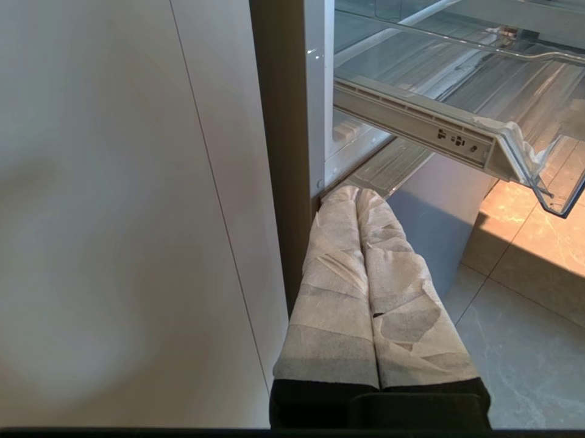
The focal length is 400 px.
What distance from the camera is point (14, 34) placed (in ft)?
0.664

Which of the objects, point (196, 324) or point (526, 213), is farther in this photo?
point (526, 213)

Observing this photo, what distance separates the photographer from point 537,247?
4.403ft

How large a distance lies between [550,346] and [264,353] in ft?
3.101

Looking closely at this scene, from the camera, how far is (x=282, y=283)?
0.536 metres

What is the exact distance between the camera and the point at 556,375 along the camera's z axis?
3.385ft

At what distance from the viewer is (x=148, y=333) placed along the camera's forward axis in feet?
1.223

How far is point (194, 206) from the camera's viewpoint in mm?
345

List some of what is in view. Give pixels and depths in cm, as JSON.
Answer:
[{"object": "drawer", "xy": [564, 128], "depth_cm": 29.6}]

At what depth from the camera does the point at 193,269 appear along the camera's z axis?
0.382 metres

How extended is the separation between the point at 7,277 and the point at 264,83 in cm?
25.0

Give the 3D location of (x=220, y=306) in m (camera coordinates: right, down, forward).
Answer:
(-0.080, 0.097, 0.446)

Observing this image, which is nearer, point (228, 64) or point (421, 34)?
point (228, 64)

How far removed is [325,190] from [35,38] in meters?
0.317

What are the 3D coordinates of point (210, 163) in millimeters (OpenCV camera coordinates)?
(-68, -46, 337)

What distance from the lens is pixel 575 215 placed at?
4.704 feet

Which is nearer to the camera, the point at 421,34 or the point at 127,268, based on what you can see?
the point at 127,268

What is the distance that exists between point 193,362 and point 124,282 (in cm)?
17.4
